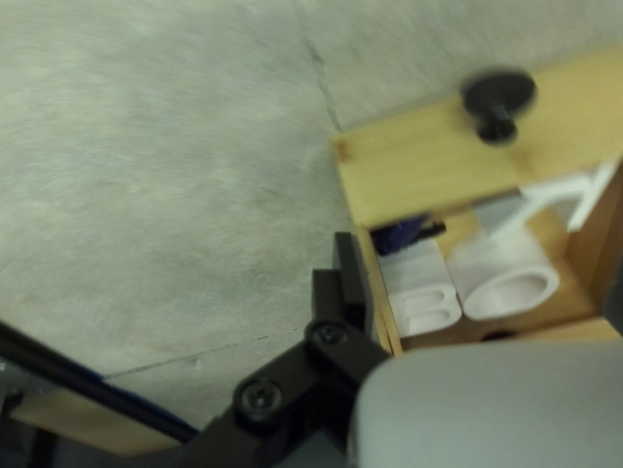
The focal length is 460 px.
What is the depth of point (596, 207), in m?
0.29
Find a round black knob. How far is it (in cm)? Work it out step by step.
Pixel: (499, 93)
Edges: (492, 72), (512, 139)
Size in the image = sqrt((512 - 492)**2 + (139 - 72)**2) = 70 px
Real size ~ 3.2 cm
Depth = focal length * real size / size in the image = 460 * 3.2 / 70 = 21.0 cm
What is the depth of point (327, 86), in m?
0.24
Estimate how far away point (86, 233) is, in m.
0.30
